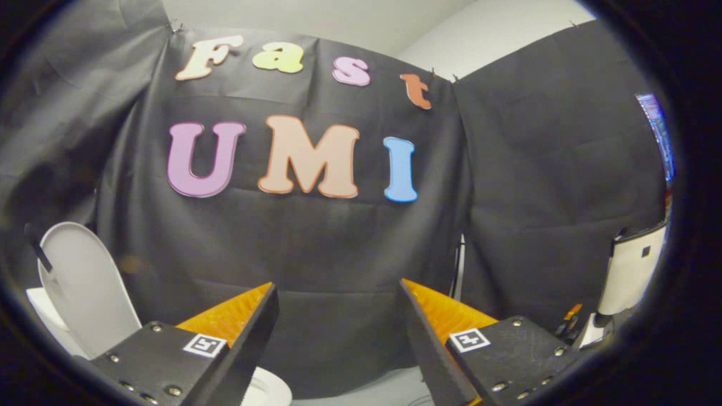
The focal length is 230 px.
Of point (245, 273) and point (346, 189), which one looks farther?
point (346, 189)

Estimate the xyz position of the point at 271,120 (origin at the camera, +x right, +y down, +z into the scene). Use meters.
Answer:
(-0.335, -0.365, 0.796)

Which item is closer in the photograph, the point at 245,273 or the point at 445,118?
the point at 245,273

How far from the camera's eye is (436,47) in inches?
71.58

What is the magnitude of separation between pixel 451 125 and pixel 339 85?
66.4cm

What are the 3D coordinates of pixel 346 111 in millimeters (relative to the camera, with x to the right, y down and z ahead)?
(-58, -455, 941)

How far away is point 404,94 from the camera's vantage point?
1.133m

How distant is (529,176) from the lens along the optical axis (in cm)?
89.6

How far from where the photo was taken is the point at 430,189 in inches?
39.47

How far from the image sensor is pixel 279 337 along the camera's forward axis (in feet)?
2.234

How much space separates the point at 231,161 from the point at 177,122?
0.347 meters

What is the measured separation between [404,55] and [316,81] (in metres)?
2.081

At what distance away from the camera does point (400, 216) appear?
92.5 centimetres

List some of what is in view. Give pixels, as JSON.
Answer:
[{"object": "white toilet lid", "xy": [83, 287]}]

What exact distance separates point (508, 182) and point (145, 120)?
5.563ft

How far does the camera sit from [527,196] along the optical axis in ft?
2.908

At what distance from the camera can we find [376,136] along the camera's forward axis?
3.192 ft
